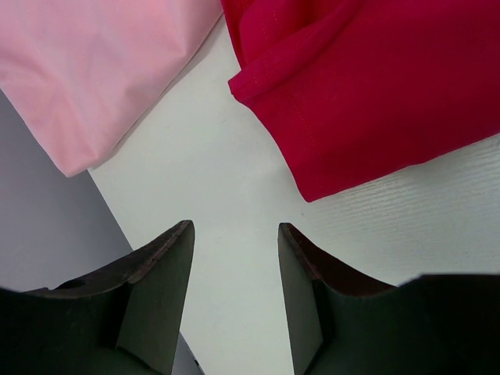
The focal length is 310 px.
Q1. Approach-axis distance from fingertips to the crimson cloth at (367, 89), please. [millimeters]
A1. about 56 millimeters

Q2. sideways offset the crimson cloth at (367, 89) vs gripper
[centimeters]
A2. 6.6 centimeters right

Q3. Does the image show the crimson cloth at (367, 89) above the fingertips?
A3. yes

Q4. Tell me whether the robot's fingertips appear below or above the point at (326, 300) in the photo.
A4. above

